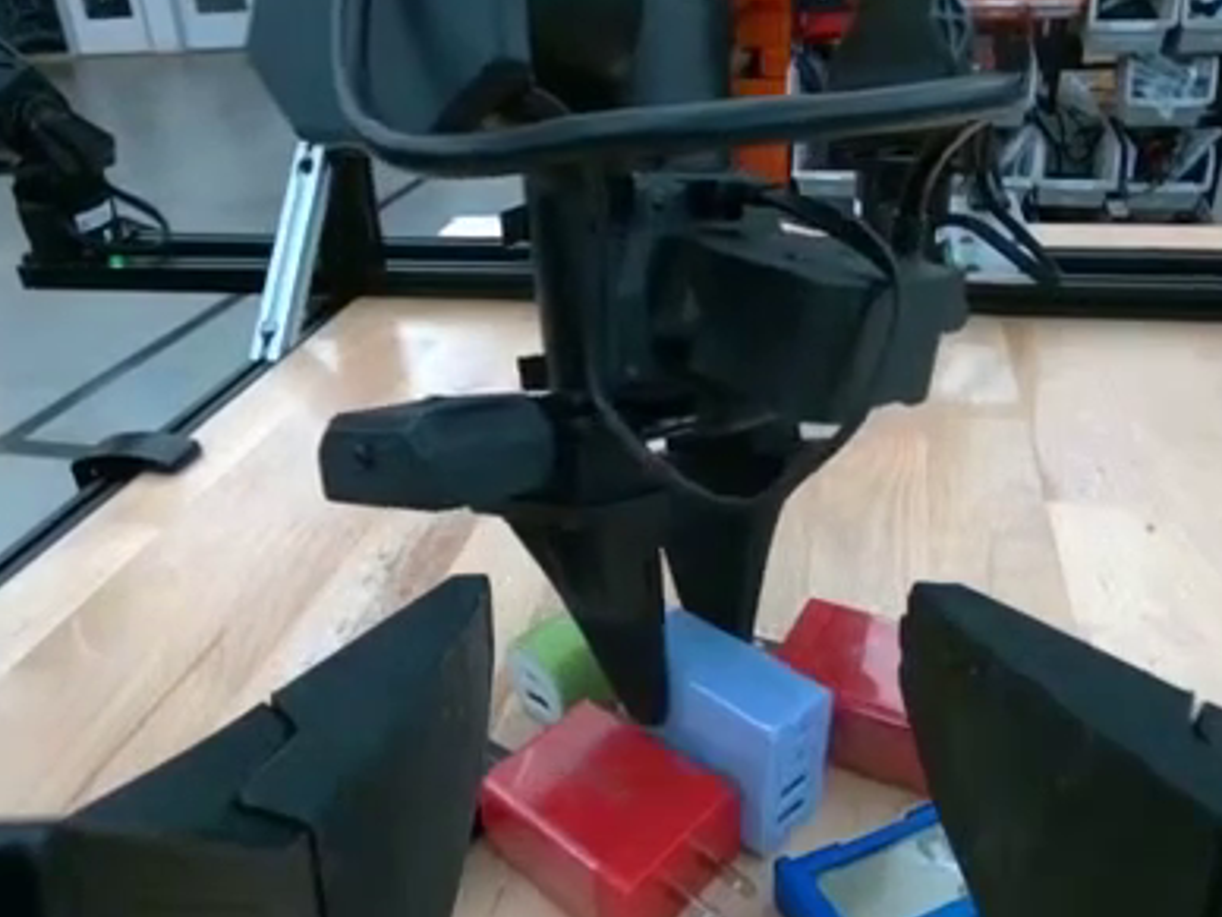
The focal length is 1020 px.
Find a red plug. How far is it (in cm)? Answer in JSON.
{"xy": [606, 814], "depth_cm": 26.5}
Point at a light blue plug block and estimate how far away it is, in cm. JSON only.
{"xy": [754, 713], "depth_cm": 26.9}
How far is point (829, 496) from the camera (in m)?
0.439
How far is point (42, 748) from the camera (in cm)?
33.5
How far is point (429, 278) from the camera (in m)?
0.691
